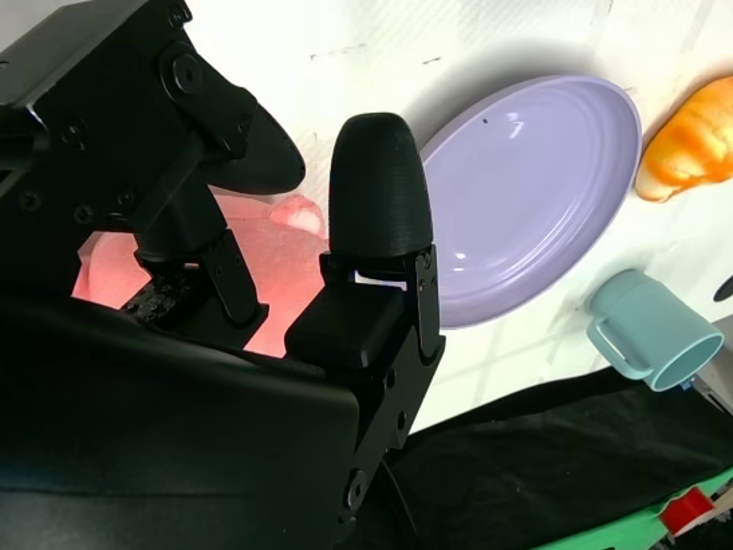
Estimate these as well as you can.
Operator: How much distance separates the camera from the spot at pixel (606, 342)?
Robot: 48.1 cm.
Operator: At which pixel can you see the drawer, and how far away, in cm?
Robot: I can't tell, because I don't see any drawer.
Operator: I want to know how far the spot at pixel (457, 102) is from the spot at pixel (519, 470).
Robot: 73.0 cm.
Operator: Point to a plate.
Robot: (529, 203)
